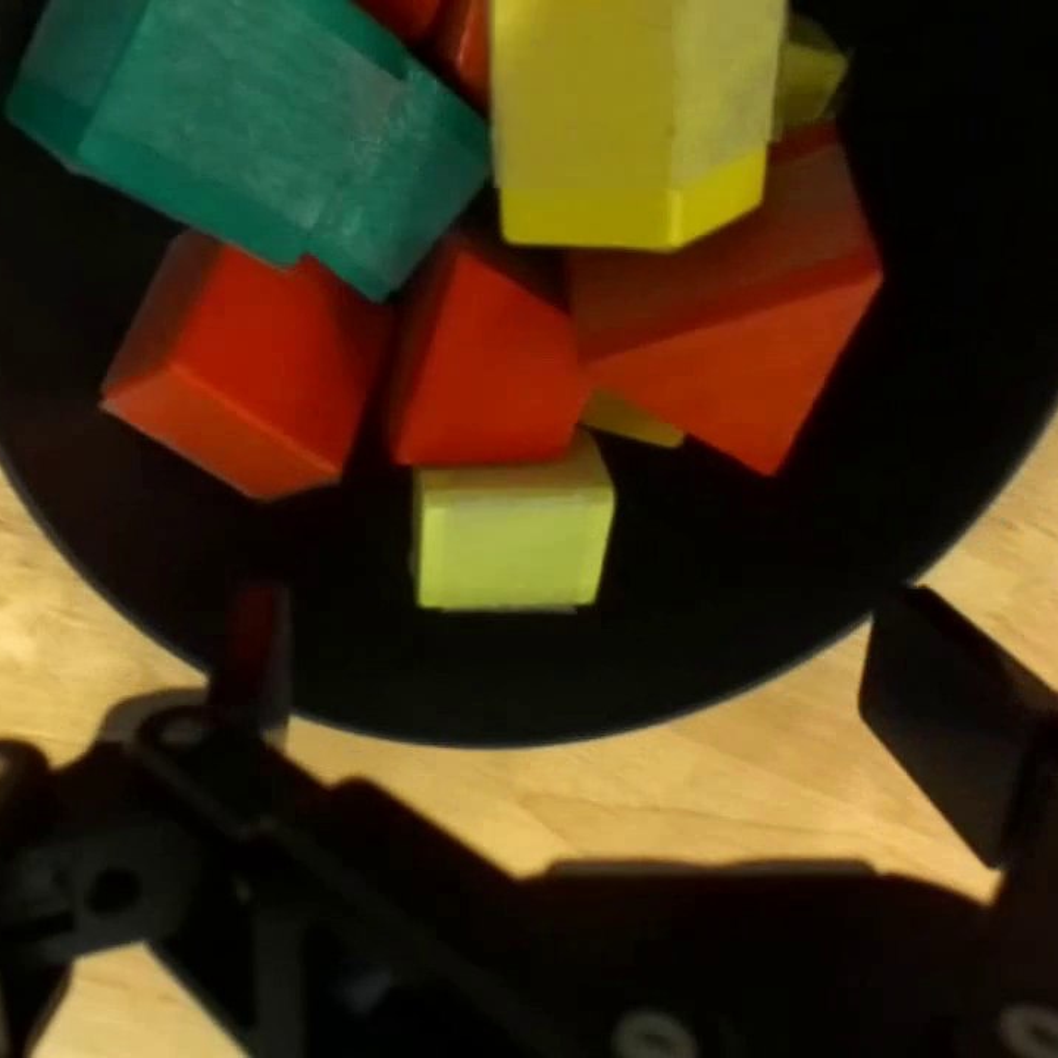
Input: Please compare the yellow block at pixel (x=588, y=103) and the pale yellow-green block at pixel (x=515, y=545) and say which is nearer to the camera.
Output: the yellow block
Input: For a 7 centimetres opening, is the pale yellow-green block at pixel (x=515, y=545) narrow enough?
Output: yep
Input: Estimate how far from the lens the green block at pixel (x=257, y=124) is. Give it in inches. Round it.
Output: 6 inches
